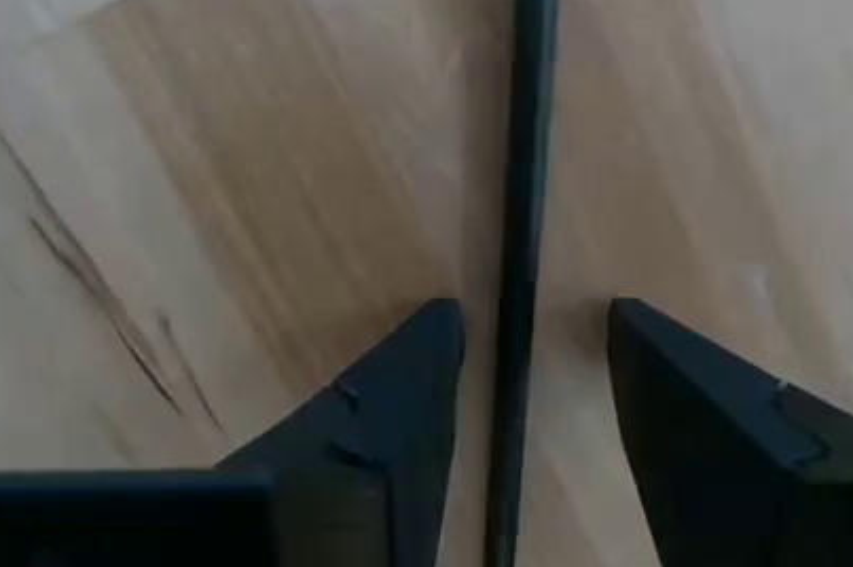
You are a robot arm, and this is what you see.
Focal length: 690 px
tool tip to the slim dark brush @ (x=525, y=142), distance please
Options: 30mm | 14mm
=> 30mm
